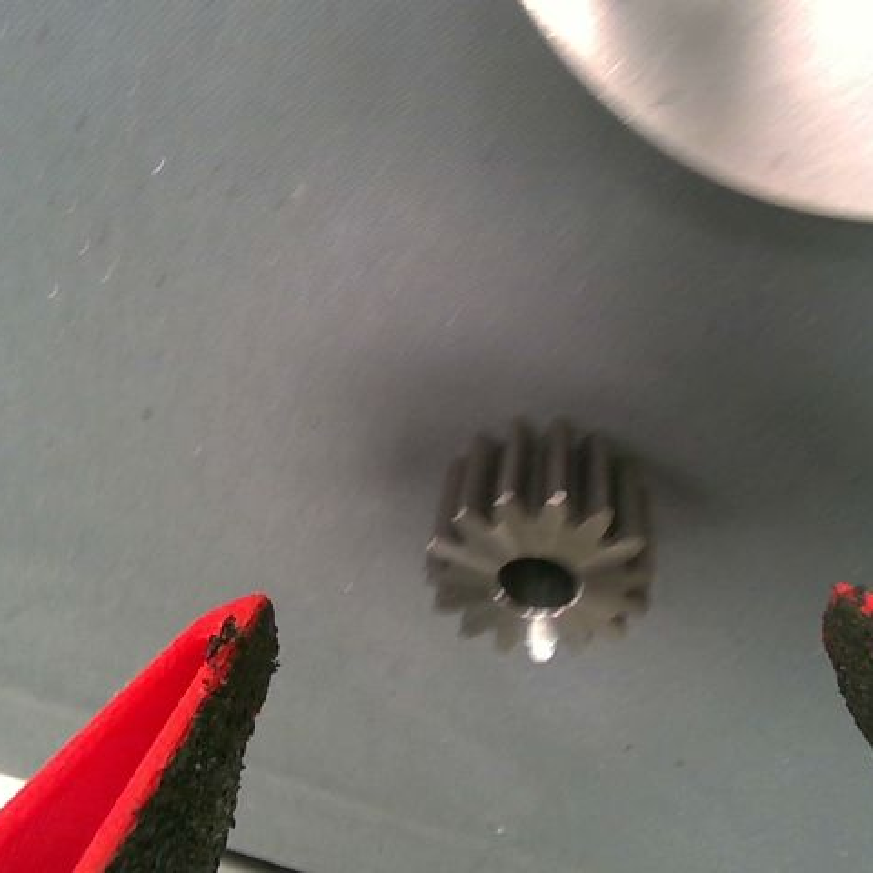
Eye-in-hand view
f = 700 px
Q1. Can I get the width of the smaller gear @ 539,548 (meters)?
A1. Around 0.039 m across.

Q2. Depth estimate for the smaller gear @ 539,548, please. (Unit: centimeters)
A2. The smaller gear @ 539,548 sits about 12.1 cm away.

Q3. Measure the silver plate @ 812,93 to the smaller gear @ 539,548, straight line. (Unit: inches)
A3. Around 3.1 in, point to point.

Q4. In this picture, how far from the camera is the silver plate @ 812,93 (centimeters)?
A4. The camera is 9.2 cm from the silver plate @ 812,93.

